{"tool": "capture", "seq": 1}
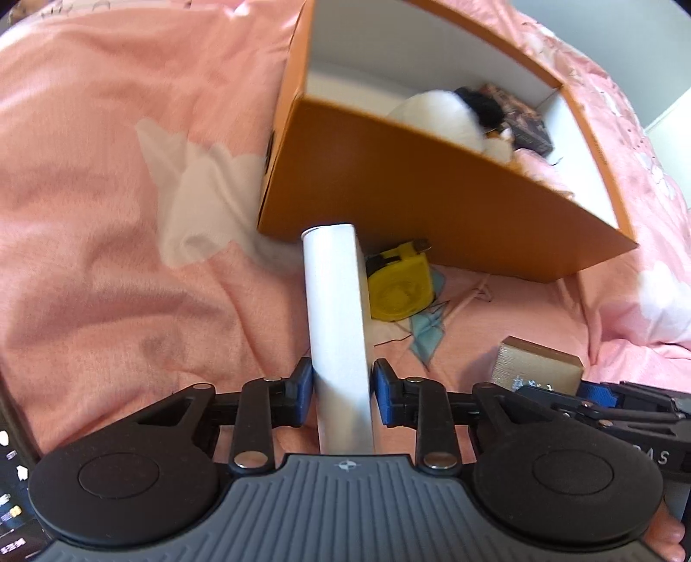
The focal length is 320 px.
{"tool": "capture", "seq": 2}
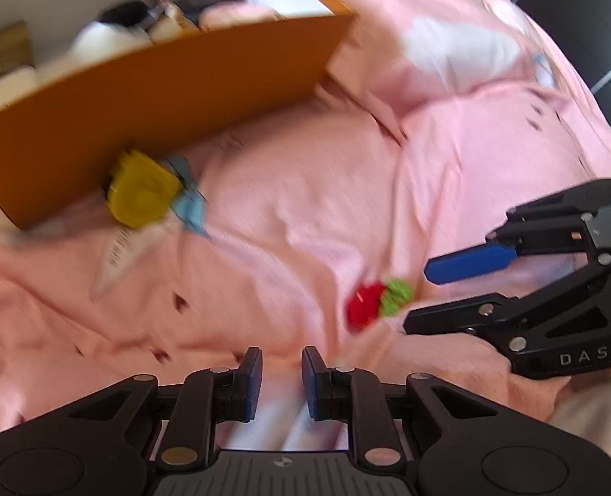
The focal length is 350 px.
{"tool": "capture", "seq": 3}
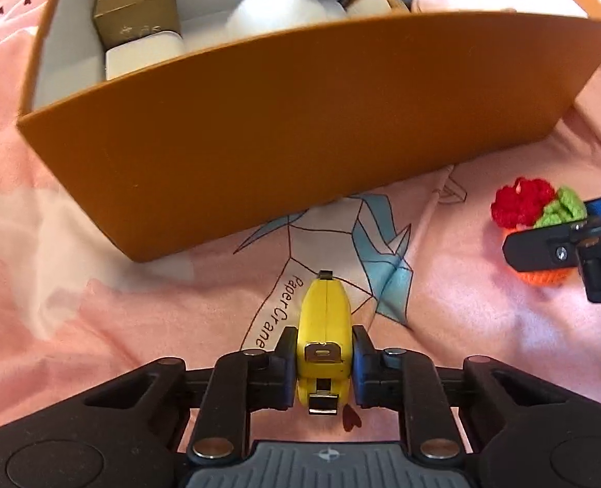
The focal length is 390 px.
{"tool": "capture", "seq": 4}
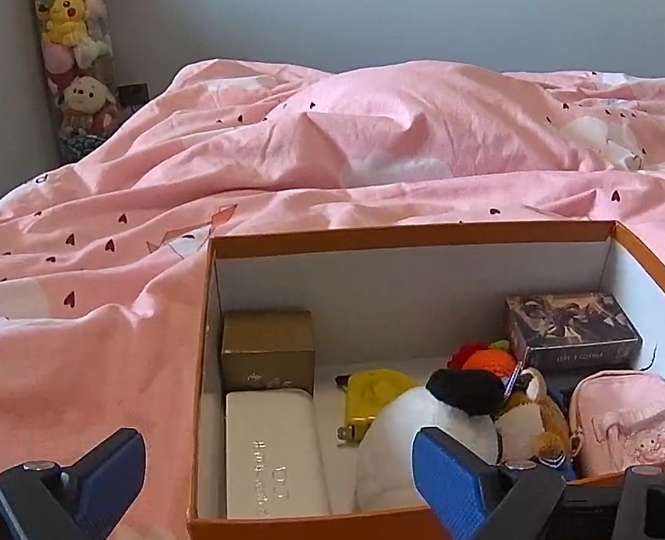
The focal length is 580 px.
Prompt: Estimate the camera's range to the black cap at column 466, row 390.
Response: 26.9 centimeters

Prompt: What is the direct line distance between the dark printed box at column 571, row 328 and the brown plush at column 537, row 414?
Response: 10.5 centimeters

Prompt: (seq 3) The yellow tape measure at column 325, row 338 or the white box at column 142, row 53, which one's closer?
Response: the yellow tape measure

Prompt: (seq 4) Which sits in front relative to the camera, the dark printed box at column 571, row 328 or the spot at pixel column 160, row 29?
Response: the dark printed box at column 571, row 328

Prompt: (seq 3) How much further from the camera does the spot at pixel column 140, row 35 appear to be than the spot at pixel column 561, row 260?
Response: 10.4 centimeters

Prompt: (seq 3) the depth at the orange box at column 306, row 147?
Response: 16.1 centimeters

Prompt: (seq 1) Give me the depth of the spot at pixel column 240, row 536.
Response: 3.9 centimeters

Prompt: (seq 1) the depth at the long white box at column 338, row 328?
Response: 13.5 centimeters

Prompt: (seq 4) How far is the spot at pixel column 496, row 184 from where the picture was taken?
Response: 64.3 centimeters

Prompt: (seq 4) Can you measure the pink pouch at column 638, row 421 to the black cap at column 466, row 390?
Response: 12.0 centimeters

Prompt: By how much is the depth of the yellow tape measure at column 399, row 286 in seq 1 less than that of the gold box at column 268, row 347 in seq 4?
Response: 15.0 centimeters

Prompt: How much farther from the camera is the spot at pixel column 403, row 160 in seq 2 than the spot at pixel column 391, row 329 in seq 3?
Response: 12.3 centimeters

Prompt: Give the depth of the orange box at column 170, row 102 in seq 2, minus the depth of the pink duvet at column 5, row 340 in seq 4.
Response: -11.7 centimeters

